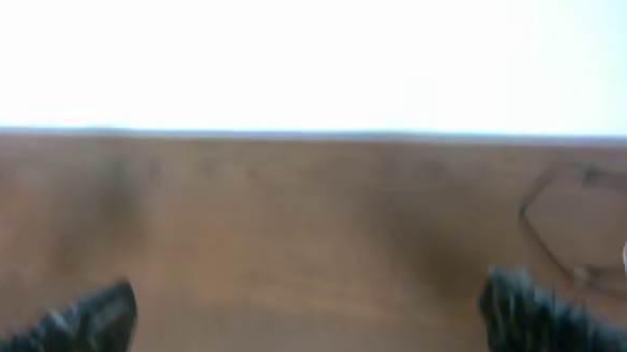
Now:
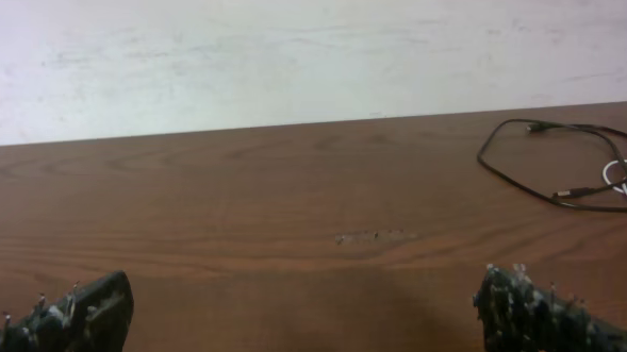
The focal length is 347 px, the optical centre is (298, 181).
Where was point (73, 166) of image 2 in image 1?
[169, 176]
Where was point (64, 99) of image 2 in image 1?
[154, 110]
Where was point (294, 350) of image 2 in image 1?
out of view
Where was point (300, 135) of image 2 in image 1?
[360, 162]
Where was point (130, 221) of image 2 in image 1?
[228, 253]
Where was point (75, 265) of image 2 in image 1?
[197, 292]
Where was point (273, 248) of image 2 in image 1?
[337, 299]
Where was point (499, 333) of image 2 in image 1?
on the gripper
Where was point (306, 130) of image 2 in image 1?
[365, 155]
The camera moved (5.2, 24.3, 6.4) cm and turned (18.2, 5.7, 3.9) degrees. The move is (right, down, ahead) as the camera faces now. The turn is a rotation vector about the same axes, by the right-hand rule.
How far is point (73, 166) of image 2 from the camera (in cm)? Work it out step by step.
In image 1: (169, 176)
Lens distortion: small
With the camera's turn undone = (169, 176) rotated by (-18.2, -5.7, -3.9) degrees = (124, 303)
Parallax in y = 303 - 166 = 137 px
Pixels from centre = 303 - 181 = 122 px
Depth = (focal length * move down - pixels from centre * move ahead) / parallax = (347 * 24.3 - 122 * 6.4) / 137 = (8432.1 - 780.8) / 137 = 7651.3 / 137 = 55.8 cm
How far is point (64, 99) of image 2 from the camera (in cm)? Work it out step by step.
In image 1: (154, 110)
Lens distortion: small
With the camera's turn undone = (154, 110) rotated by (-18.2, -5.7, -3.9) degrees = (112, 232)
Parallax in y = 232 - 99 = 133 px
Pixels from centre = 232 - 181 = 51 px
Depth = (focal length * move down - pixels from centre * move ahead) / parallax = (347 * 24.3 - 51 * 6.4) / 133 = (8432.1 - 326.4) / 133 = 8105.7 / 133 = 60.9 cm
